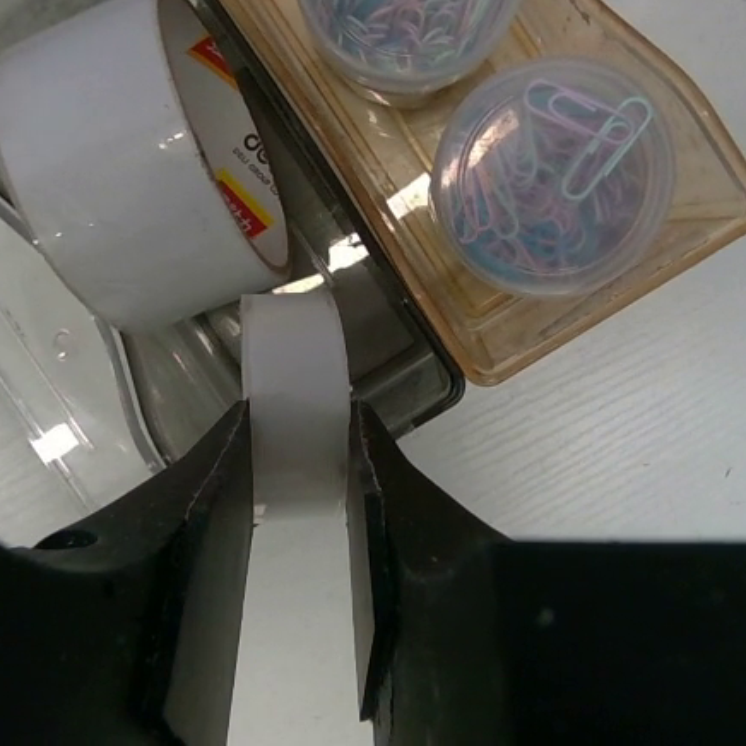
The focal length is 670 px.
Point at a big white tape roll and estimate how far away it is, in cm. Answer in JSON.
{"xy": [132, 156], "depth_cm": 14.7}
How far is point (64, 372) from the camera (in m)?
0.250
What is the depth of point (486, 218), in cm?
17.3
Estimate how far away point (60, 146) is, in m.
0.149
